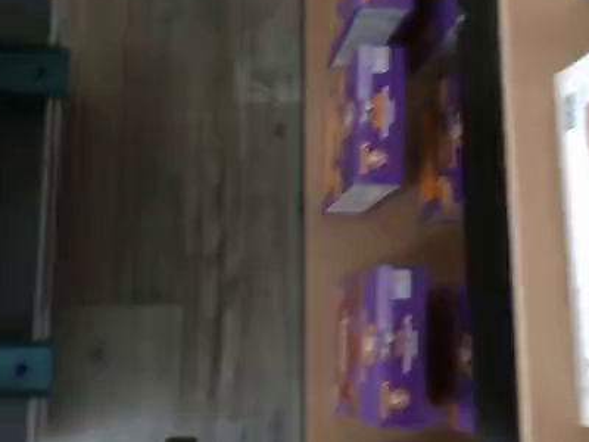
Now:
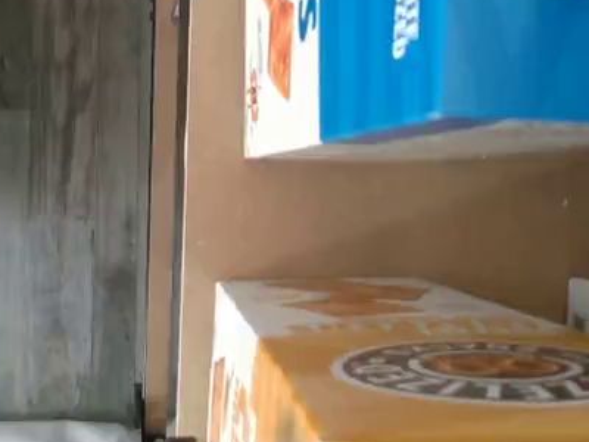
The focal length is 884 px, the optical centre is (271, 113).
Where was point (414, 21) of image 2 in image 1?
out of view
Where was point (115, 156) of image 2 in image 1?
[264, 352]
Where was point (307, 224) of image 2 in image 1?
out of view
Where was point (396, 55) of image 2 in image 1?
out of view
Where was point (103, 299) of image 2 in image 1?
out of view
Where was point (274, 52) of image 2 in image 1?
out of view
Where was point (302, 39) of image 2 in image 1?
out of view
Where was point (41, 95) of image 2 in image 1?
[193, 291]
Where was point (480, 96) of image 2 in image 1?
out of view
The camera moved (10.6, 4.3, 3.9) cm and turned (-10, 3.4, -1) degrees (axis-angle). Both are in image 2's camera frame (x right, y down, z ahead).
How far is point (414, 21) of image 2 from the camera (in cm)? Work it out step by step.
In image 1: out of view, so can't triangulate
Estimated depth ~ 13.2 cm
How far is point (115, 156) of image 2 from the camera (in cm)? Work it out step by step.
In image 1: (264, 352)
Lens distortion: small
Corrected for the turn = (264, 352) rotated by (10, -3.4, 1) degrees = (210, 192)
Disparity in x = 210 - 115 = 95 px
Pixels from centre = 210 - 271 = -61 px
Depth = (focal length * move right - pixels from centre * move ahead) / disparity = (884 * 10.6 - (-61) * 3.9) / 95 = (9370.4 - (-237.9)) / 95 = 9608.3 / 95 = 101.1 cm
